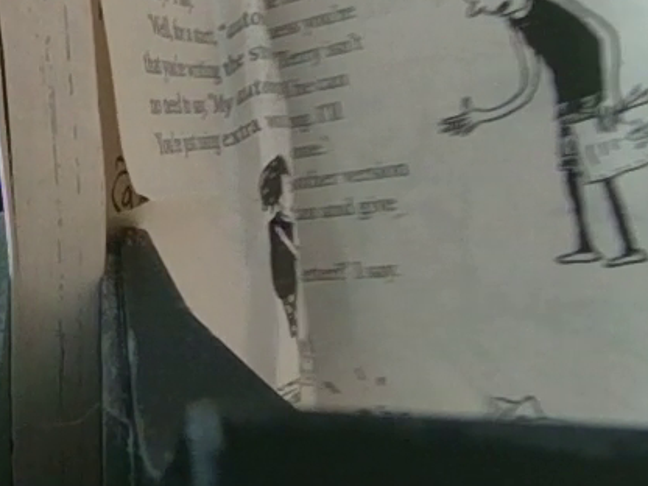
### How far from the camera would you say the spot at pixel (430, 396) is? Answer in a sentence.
The spot at pixel (430, 396) is at a depth of 0.195 m.

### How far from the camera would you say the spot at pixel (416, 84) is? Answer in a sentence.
The spot at pixel (416, 84) is at a depth of 0.191 m.

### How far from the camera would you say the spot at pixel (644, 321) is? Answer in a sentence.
The spot at pixel (644, 321) is at a depth of 0.180 m.

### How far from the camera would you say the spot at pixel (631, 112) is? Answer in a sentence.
The spot at pixel (631, 112) is at a depth of 0.177 m.

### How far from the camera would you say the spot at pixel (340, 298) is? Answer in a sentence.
The spot at pixel (340, 298) is at a depth of 0.200 m.

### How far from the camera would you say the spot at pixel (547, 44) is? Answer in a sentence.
The spot at pixel (547, 44) is at a depth of 0.181 m.

